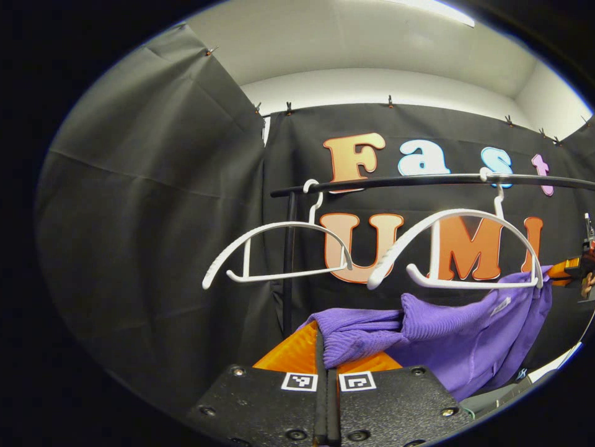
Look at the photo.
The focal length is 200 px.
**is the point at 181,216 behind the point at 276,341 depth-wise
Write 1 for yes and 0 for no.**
0

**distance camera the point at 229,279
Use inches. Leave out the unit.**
23.9

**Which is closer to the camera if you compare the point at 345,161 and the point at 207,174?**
point at 207,174

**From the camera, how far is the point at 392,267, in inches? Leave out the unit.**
25.7

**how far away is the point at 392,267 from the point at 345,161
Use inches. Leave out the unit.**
21.0

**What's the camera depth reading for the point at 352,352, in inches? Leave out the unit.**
3.1

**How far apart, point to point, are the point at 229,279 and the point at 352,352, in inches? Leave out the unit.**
23.6

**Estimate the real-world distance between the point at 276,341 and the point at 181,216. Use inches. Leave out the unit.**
25.7

